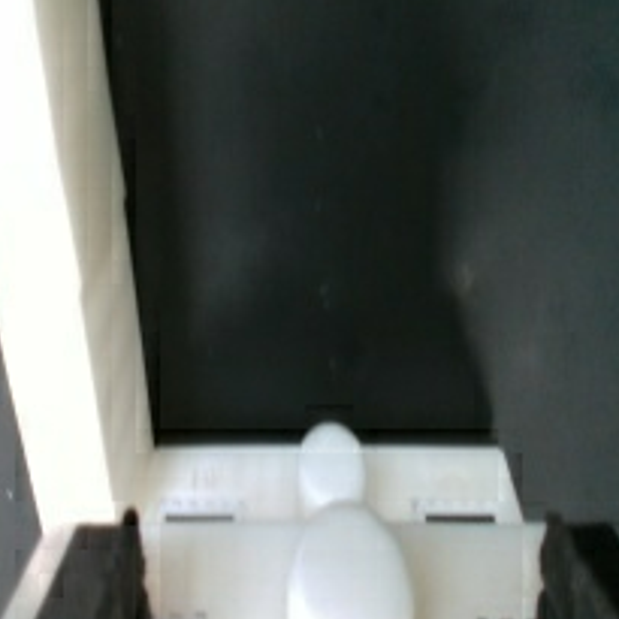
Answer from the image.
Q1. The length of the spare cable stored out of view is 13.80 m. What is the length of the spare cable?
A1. The spare cable is 13.80 m long.

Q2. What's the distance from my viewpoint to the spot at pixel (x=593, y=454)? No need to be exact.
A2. 16 centimetres.

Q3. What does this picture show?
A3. A close view of a dark, flat surface with a pale upright edge on the left and white parts, including a rounded white object, along the bottom between dark gripper fingers.

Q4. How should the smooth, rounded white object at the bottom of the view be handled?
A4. Hold it gently but securely around its sides, since its smooth, rounded surface could slip.

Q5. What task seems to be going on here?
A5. Possibly gripping or moving a white object

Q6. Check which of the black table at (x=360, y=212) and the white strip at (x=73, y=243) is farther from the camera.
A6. The black table.

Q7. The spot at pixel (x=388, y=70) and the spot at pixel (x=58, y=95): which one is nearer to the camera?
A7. The spot at pixel (x=58, y=95).

